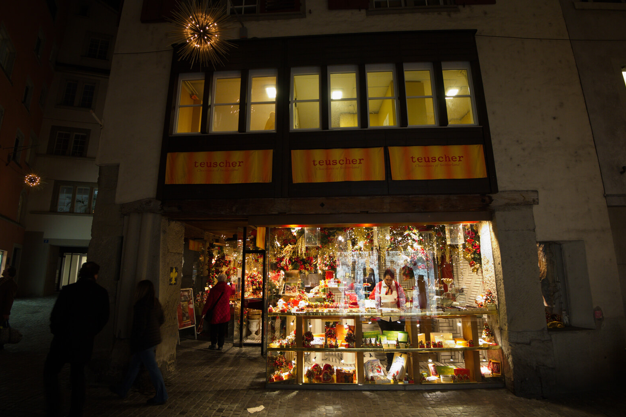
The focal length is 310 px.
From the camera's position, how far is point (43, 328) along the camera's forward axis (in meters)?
10.6

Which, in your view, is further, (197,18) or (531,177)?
(531,177)

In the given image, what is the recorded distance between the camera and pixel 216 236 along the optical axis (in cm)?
1241

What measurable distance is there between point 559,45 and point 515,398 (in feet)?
26.1

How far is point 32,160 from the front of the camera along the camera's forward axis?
1860 centimetres

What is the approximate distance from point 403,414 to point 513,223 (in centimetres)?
433

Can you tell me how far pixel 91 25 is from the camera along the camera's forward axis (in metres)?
21.4

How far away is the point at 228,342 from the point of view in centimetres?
995

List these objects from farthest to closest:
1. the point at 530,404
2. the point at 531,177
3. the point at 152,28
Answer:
the point at 152,28, the point at 531,177, the point at 530,404

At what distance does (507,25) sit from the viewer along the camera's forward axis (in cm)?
765

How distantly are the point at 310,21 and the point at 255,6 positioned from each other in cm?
175

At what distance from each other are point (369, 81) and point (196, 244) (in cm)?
816

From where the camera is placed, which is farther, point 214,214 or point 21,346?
point 21,346

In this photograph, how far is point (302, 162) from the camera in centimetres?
707

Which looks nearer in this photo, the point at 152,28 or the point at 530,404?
the point at 530,404

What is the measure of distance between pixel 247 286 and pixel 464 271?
6.64m

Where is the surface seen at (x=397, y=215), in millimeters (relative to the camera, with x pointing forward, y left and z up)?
(6763, -1848, -158)

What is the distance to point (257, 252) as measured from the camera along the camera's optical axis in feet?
31.5

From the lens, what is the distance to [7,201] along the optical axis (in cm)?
1582

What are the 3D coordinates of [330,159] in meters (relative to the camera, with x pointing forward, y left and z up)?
(7.02, -0.40, 1.11)

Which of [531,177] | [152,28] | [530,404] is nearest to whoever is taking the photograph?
[530,404]

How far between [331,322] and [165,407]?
331 cm

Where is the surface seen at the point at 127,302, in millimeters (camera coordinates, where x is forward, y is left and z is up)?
(6555, 3925, -1988)
